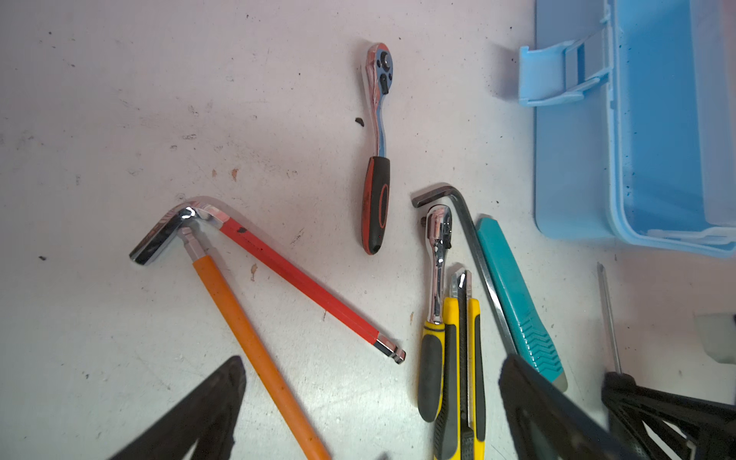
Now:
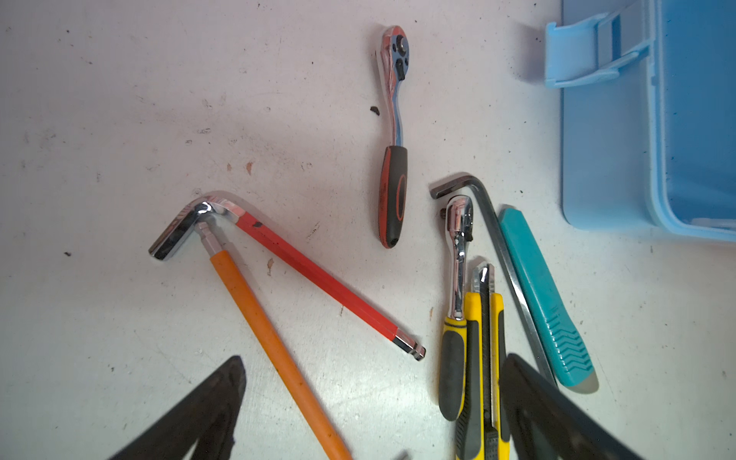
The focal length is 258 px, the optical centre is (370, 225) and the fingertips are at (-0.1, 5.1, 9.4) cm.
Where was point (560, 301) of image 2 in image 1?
[532, 305]
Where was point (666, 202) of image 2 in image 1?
[623, 215]
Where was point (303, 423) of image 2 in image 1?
[284, 427]
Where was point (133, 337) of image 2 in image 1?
[110, 343]
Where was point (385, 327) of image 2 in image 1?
[366, 332]
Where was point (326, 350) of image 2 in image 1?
[308, 355]
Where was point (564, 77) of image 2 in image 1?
[536, 97]
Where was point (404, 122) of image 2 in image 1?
[387, 134]
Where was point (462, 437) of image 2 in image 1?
[439, 438]
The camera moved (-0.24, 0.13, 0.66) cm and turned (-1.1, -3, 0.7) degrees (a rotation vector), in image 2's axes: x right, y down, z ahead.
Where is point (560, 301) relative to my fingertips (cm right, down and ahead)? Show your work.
Same point in image 1: (532, 305)
Lens distortion: small
Corrected for the turn = (532, 305) rotated by (1.1, 3, -0.7) degrees = (551, 300)
Disparity in x = 551 − 560 = -9 px, too small to triangulate
Depth by eye ≈ 21.2 cm
Right of the camera ≈ 15.7 cm
Down from the camera ≈ 5.8 cm
From the fingertips = (right, down, depth) − fingertips = (15.7, 5.8, 21.2) − (-0.1, 5.1, 9.4) = (15.8, 0.7, 11.8) cm
Between the fingers? no
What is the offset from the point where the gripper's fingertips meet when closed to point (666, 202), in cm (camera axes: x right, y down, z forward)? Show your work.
Same point in image 1: (623, 215)
Lens distortion: small
Corrected for the turn = (623, 215) rotated by (1.1, 3, -0.7) degrees = (651, 206)
Disparity in x = 651 − 666 = -15 px
Pixels from centre = 651 − 370 = 281 px
Depth = (focal length × move right − pixels from centre × move ahead) / disparity = (258 × (-0.24) − 281 × 0.66) / (-15) = (-61.92 − 185.46) / (-15) = -247.38 / (-15) = 16.5 cm
Right of the camera = (x − centre x) × depth / focal length = (666 − 370) × 16.5 / 258 = 18.9 cm
Down from the camera = (y − centre y) × depth / focal length = (202 − 225) × 16.5 / 258 = -1.5 cm
From the fingertips = (right, down, depth) − fingertips = (18.9, -1.5, 16.5) − (-0.1, 5.1, 9.4) = (19.0, -6.6, 7.1) cm
Between the fingers? no
